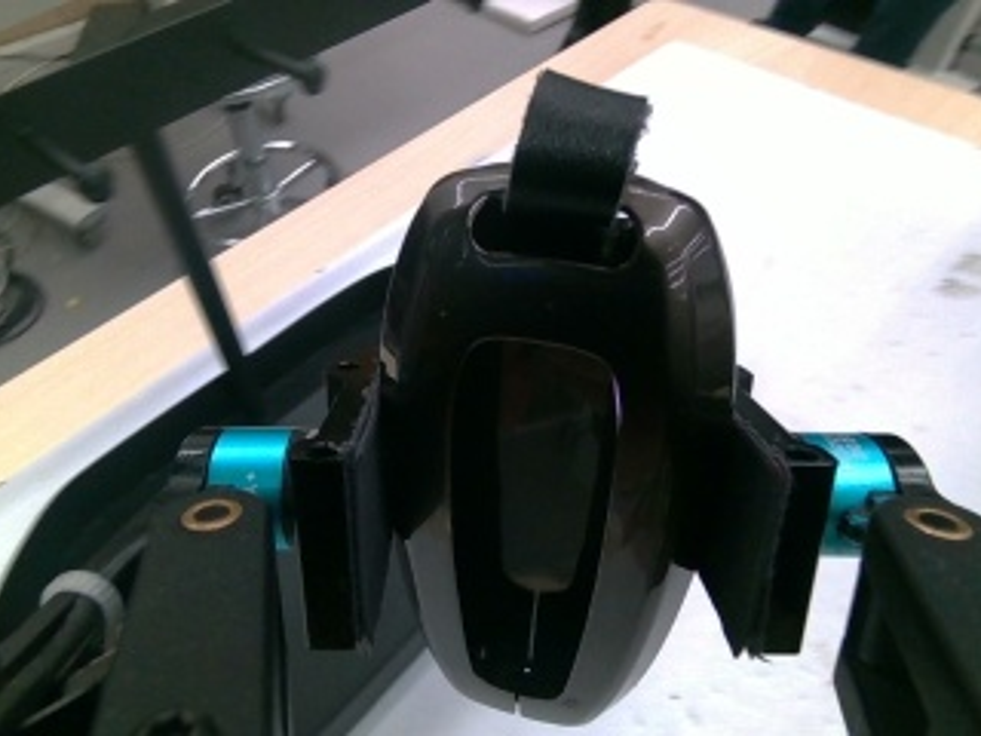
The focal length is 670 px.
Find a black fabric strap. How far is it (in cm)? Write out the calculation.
Position in the image: (568, 136)
Opposite edges: (547, 254), (595, 86)
Span in pixels = √((595 - 547)² + (254 - 86)²) = 175 px
Actual span ≈ 1.9 cm
Distance = focal length · actual span / span in pixels = 670 · 1.9 / 175 = 7.3 cm
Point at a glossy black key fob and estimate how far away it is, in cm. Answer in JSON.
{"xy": [550, 446], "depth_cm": 8.4}
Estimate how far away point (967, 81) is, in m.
1.644
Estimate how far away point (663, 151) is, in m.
0.480
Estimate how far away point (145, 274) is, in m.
1.372
